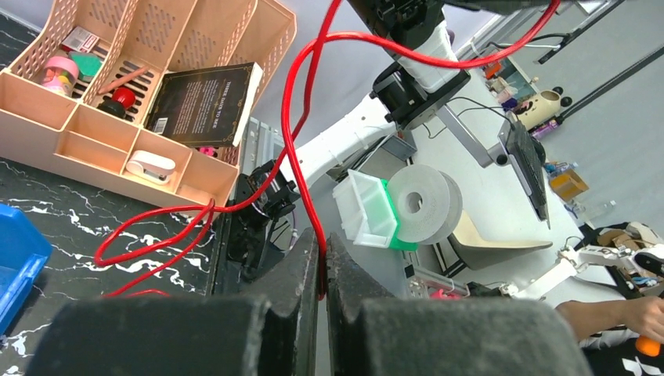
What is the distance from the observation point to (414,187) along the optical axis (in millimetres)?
863

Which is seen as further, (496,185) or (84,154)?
(496,185)

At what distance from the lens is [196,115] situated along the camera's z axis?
21.80 inches

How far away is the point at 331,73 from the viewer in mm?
742

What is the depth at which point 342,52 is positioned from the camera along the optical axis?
2.312ft

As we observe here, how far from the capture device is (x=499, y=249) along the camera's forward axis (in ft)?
6.841

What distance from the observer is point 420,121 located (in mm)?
537

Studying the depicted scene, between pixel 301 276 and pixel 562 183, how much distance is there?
10.202ft

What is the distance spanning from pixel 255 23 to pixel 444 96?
0.384 metres

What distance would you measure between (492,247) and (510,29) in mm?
1696

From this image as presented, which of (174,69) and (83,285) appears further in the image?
(174,69)

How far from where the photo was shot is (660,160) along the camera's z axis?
2231 mm

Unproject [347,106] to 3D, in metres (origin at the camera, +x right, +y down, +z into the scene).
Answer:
(0.051, -0.204, 0.811)

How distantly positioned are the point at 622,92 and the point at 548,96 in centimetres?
47.4

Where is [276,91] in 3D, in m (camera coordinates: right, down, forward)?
(-0.114, -0.229, 0.775)

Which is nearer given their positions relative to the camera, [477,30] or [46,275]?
[46,275]

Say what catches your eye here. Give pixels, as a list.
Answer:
- red cable (293, 157)

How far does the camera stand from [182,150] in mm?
536
